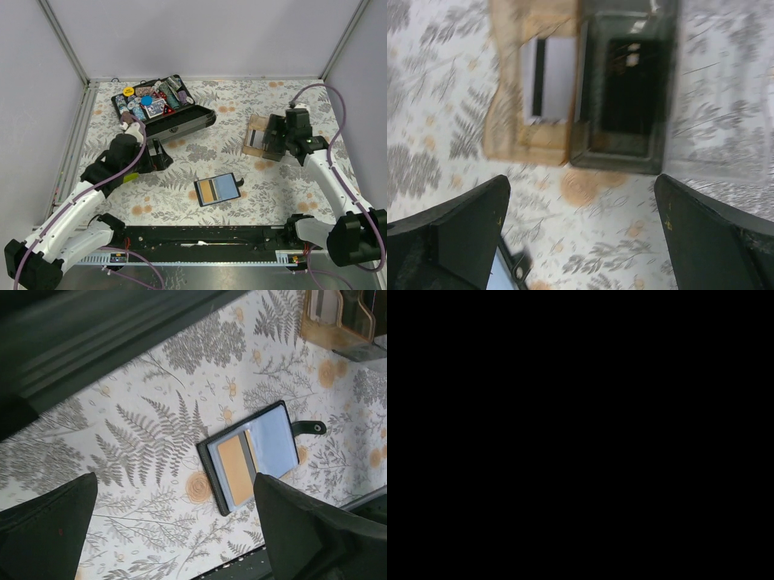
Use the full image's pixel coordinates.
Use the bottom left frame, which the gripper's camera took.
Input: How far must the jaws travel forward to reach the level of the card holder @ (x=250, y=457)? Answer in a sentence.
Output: The approach-axis offset between the TCP and the card holder @ (x=250, y=457) is 5.5 in.
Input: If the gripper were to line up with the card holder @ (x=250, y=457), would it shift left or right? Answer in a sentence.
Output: The side of the gripper that the card holder @ (x=250, y=457) is on is the right.
